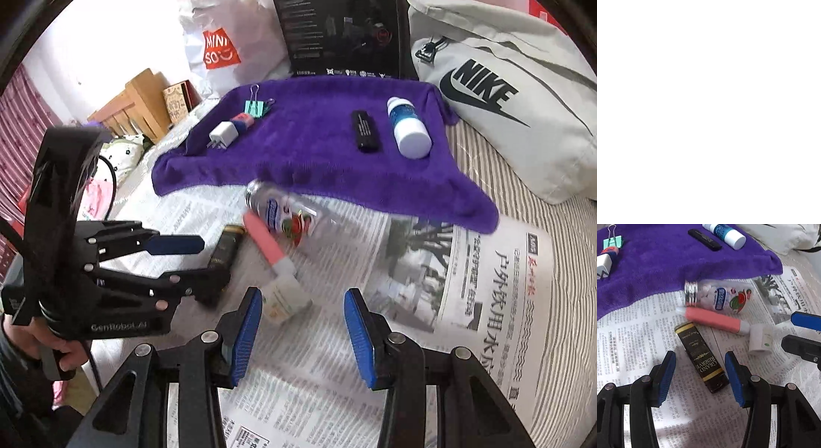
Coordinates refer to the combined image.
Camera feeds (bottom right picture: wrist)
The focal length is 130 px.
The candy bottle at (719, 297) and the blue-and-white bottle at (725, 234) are 16.1 cm apart.
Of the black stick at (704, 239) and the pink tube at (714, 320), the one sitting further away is the black stick.
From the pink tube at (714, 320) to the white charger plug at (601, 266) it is 17.6 cm.
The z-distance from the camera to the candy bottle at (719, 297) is 13.7 cm.
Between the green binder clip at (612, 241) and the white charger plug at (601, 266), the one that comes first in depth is the white charger plug.
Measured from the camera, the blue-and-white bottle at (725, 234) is 20.3 cm away.
